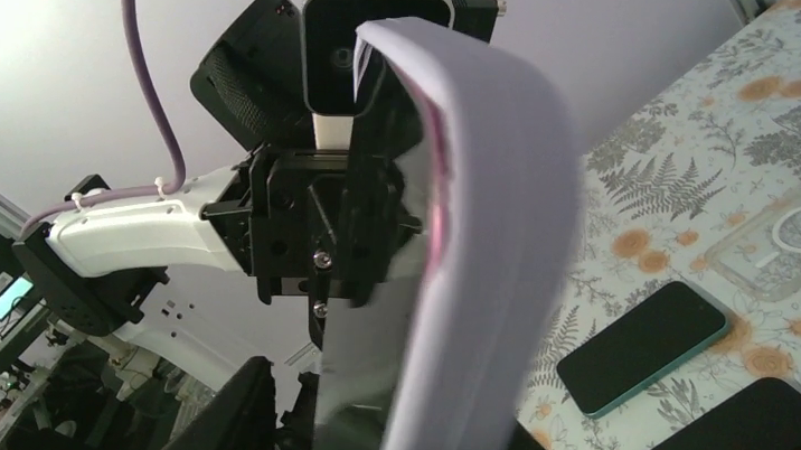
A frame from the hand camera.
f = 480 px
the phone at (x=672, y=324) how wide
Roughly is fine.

7 cm

